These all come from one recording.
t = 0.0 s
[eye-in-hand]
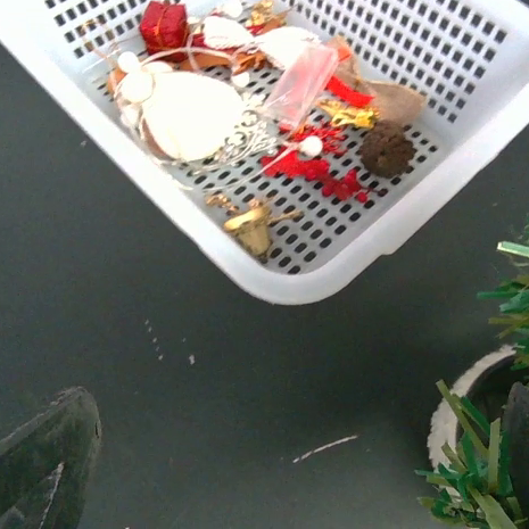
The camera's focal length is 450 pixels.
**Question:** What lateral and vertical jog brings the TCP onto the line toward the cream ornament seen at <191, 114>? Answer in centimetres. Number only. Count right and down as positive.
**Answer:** [-8.7, -2.5]

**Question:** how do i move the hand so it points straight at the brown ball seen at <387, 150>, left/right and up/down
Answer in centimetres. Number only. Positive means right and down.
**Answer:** [+5.9, -0.3]

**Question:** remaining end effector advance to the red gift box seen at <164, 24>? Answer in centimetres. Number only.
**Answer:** 33.4

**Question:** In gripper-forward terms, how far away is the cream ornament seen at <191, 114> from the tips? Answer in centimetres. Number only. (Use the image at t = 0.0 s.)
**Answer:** 27.8

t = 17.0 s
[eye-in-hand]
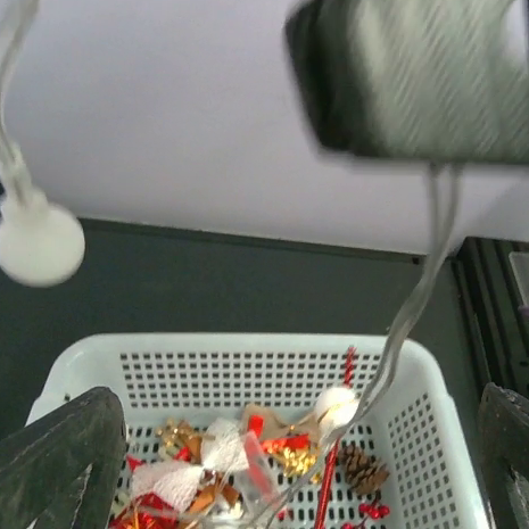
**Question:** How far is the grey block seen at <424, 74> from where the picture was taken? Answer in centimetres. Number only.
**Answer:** 3.6

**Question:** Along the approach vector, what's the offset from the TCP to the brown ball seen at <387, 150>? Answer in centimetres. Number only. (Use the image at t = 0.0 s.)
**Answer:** 25.4

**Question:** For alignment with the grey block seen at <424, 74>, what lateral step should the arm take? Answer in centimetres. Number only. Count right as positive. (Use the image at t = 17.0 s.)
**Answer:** +1.0

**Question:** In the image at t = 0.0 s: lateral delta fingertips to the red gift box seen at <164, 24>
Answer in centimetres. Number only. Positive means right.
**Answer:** -11.6

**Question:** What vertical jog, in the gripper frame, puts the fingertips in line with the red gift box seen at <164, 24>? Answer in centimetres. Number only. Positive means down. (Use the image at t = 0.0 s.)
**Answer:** -8.8

